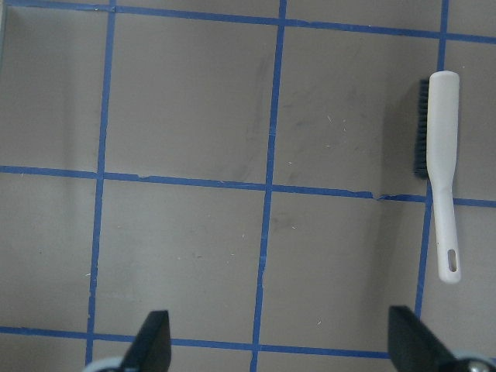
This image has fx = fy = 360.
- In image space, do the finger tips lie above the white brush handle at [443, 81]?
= no
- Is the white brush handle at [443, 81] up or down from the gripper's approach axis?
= up
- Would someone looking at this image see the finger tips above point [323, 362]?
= yes
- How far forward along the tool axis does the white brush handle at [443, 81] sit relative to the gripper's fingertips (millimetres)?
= 329
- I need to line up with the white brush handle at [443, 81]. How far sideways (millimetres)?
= 238 to the right
